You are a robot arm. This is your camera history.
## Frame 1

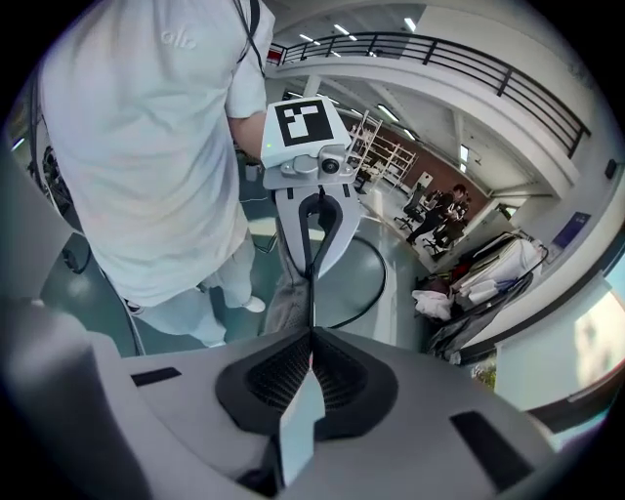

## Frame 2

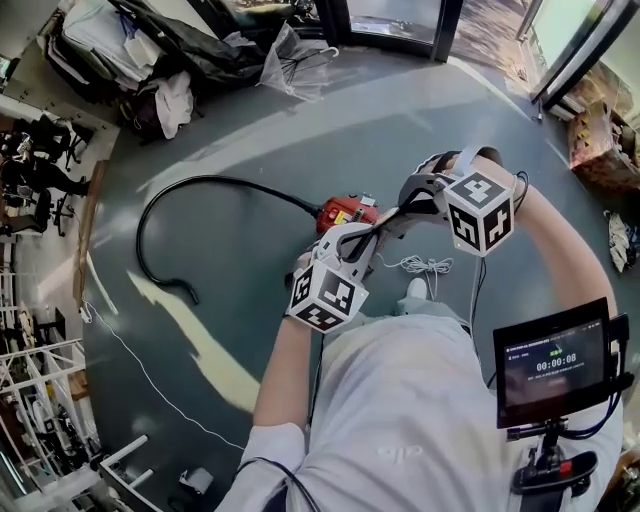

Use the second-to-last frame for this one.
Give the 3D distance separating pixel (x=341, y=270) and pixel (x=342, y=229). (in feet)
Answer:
4.7 ft
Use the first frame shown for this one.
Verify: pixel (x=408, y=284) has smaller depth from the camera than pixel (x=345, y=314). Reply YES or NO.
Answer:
NO
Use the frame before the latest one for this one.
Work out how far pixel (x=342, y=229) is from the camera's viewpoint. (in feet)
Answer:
0.5 ft
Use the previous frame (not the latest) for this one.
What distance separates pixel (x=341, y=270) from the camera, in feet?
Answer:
5.2 ft
